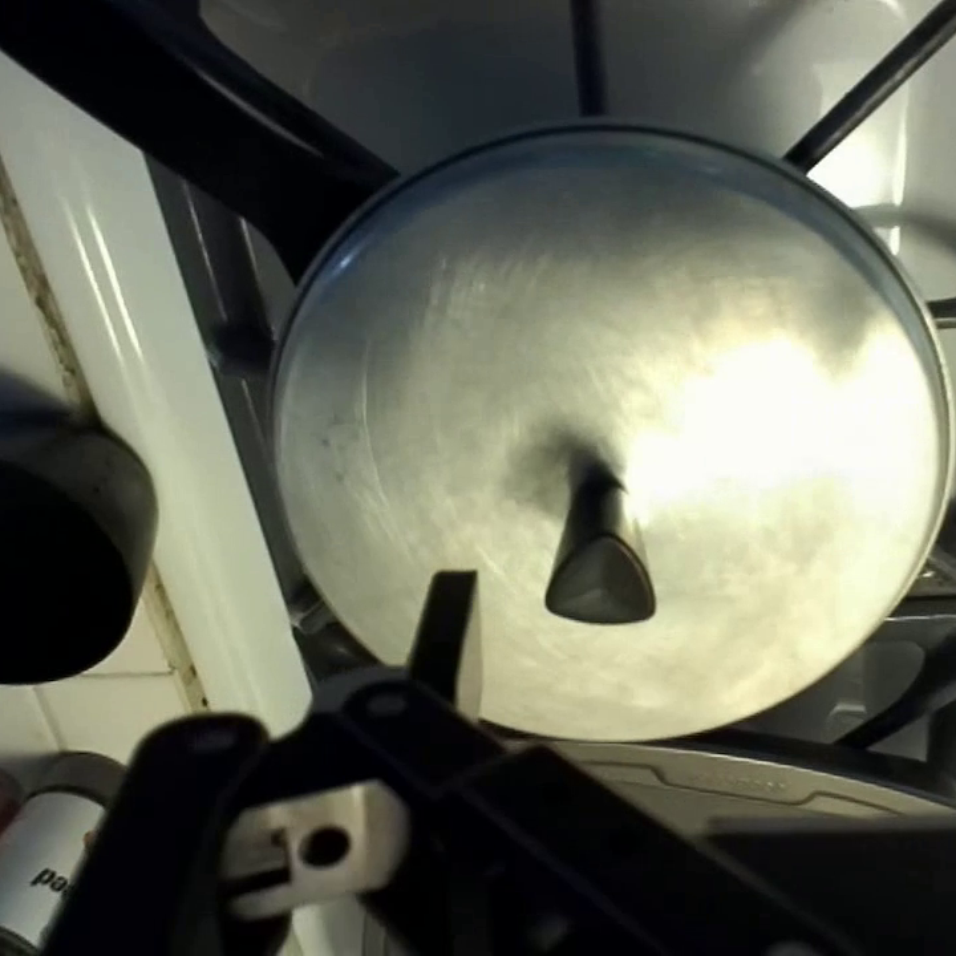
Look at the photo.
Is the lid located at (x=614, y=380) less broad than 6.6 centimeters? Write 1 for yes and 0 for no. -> 0
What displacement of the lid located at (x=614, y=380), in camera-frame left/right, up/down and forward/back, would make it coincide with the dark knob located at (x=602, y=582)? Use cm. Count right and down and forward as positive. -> (-0.3, 4.2, -1.4)
